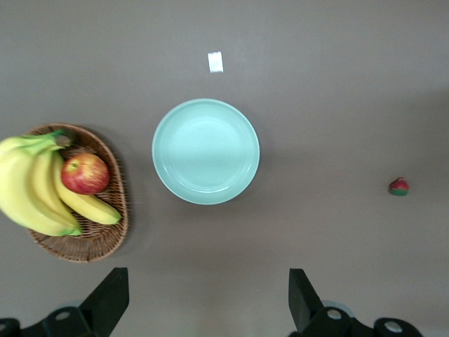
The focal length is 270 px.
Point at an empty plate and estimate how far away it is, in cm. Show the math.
Location: (206, 151)
Endpoints: (151, 152), (259, 152)
Size in the image = 259 − 151 = 108 px
Physical size ≈ 19.9 cm
Distance = focal length × physical size / size in the image = 270 × 19.9 / 108 = 49.8 cm
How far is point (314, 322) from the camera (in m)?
0.100
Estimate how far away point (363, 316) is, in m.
0.619
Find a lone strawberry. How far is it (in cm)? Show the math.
Location: (398, 186)
Endpoints: (398, 177), (398, 195)
Size in the image = 195 − 177 = 18 px
Physical size ≈ 3.5 cm
Distance = focal length × physical size / size in the image = 270 × 3.5 / 18 = 52.5 cm
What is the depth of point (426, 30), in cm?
47.6
